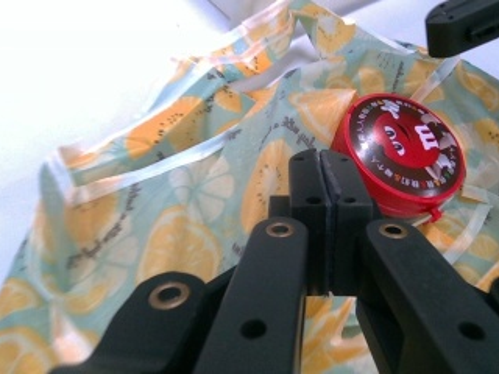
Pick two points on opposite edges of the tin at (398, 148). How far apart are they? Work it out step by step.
True span: about 6.4 cm
Endpoints: (360, 98), (441, 203)
Span in the image = sqrt((441 - 360)^2 + (203 - 98)^2) = 133 px
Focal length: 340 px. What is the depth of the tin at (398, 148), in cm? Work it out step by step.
Depth = focal length * true span / span in the image = 340 * 6.4 / 133 = 16.4 cm
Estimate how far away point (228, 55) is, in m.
0.22
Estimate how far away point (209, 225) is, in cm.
15.5
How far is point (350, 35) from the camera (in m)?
0.24
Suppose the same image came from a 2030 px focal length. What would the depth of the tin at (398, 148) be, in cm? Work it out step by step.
Depth = focal length * true span / span in the image = 2030 * 6.4 / 133 = 97.7 cm
